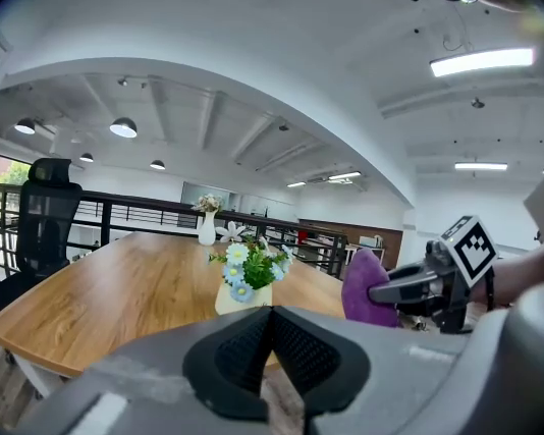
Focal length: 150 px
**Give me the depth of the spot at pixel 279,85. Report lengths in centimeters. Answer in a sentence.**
The z-distance from the camera to the spot at pixel 279,85 is 129.4 cm.

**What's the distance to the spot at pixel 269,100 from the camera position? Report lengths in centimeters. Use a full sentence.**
The distance from the camera to the spot at pixel 269,100 comes out to 129.9 cm.

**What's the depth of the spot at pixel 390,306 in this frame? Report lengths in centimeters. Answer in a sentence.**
Seen from the camera, the spot at pixel 390,306 lies at a depth of 18.6 cm.

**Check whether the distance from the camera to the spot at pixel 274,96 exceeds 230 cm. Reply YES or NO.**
NO.

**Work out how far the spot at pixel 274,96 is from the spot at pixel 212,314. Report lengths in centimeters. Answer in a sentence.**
The estimated distance from the spot at pixel 212,314 to the spot at pixel 274,96 is 168.7 cm.

